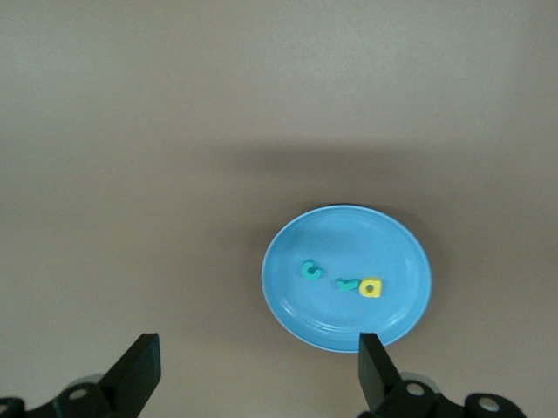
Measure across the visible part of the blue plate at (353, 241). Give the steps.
True size ≈ 19.8 cm
Edges: (265, 298), (426, 257)
Size in the image = √((426 - 265)² + (298 - 257)²) = 166 px
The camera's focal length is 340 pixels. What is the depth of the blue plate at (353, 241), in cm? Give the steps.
Depth = focal length · true size / size in the image = 340 · 19.8 / 166 = 40.6 cm
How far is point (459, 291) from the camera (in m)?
0.407
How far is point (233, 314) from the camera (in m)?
0.479
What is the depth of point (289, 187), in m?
0.404
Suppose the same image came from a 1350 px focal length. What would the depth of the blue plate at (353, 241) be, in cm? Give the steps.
Depth = focal length · true size / size in the image = 1350 · 19.8 / 166 = 161.0 cm
